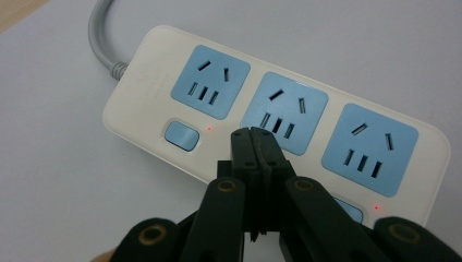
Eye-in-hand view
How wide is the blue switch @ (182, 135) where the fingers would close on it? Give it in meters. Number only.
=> 0.011
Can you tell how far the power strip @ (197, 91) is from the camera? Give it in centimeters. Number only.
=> 12.5
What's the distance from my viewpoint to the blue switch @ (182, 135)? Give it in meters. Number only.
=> 0.121
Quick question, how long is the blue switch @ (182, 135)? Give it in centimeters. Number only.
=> 1.8
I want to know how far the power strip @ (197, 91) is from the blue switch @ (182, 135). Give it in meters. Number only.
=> 0.025
